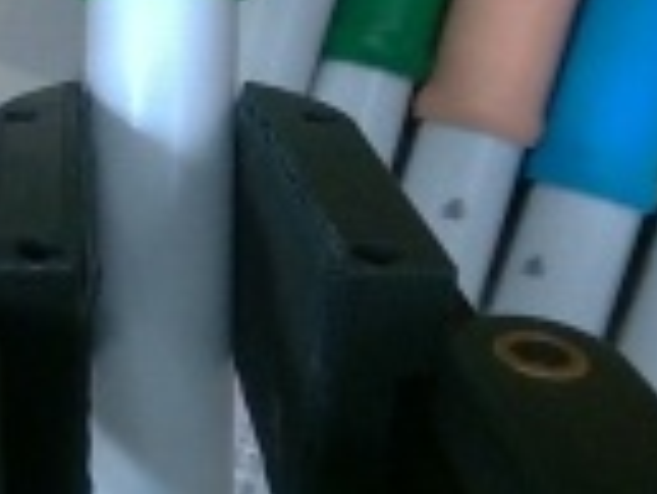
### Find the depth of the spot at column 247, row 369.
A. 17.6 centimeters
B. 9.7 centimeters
B.

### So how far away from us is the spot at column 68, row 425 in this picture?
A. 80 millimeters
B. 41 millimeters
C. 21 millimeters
A.

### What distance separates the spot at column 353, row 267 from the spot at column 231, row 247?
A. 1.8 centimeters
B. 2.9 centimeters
B.

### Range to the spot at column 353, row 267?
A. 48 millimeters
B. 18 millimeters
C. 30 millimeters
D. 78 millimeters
D.

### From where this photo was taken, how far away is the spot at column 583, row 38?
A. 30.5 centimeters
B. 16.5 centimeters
B.

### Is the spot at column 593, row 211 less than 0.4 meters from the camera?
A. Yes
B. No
A.

